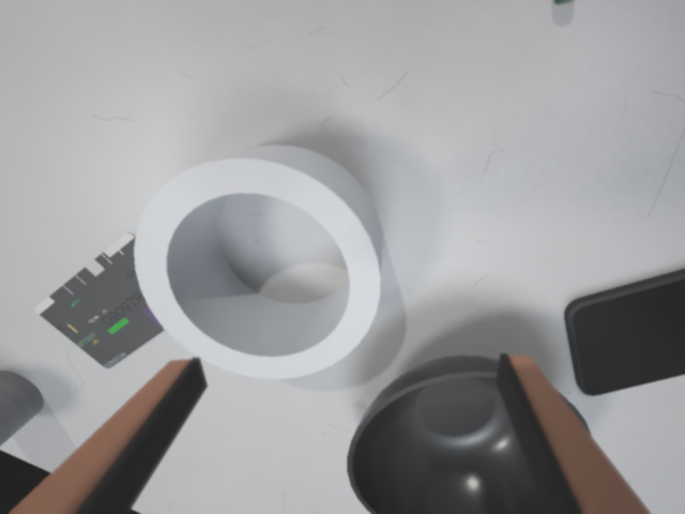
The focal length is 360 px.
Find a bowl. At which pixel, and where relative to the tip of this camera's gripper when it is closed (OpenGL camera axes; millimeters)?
(442, 444), offset (67, -100, -146)

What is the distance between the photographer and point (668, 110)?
14.8 cm

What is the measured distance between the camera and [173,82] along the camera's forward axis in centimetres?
17.5

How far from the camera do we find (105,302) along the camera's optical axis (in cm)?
22.8

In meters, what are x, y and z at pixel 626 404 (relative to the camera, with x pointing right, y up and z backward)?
(0.187, -0.097, -0.213)

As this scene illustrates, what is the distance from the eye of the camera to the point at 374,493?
21.2 cm

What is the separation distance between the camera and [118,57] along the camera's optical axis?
0.573 feet

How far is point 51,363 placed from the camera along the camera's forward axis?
0.829 feet

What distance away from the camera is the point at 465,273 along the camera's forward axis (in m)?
0.192

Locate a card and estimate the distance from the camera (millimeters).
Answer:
(104,306), 229 millimeters

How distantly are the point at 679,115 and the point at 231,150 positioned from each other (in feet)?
0.699

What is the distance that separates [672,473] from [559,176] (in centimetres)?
24.6

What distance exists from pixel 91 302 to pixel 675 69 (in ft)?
1.064

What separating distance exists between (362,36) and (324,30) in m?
0.016

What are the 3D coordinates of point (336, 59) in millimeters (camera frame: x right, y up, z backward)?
(-1, 88, -161)

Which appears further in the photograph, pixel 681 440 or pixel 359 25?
pixel 681 440

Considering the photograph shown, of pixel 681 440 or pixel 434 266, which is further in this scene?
pixel 681 440

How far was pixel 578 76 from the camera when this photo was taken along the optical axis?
149mm
